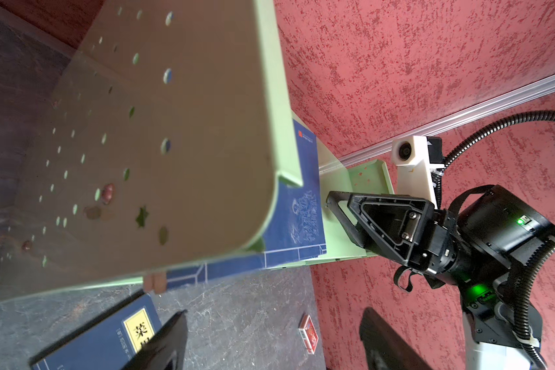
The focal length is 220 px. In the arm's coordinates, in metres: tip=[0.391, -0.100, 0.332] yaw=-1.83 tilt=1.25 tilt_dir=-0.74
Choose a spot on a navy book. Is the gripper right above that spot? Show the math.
Navy book: pixel (92, 354)
Spot straight below the gripper: (39, 333)
Error right in the picture ≈ 0.054 m
Error up in the picture ≈ -0.022 m
Picture right, in the arm's axes = (cos(yaw), sin(yaw)) = (cos(-1.83), sin(-1.83)) = (-0.256, -0.967)
Picture up, in the arm's axes = (-sin(yaw), cos(yaw)) = (0.967, -0.256)
Move = error right × picture right + error up × picture up = 0.054 × (-0.256, -0.967) + (-0.022) × (0.967, -0.256) = (-0.035, -0.047) m
Target = tip + move = (0.391, -0.100) + (-0.035, -0.047) = (0.356, -0.147) m
Length of the move = √((-0.035)² + (-0.047)²) = 0.059 m
Lined up (within 0.02 m)? 0.059 ≥ 0.02, so no
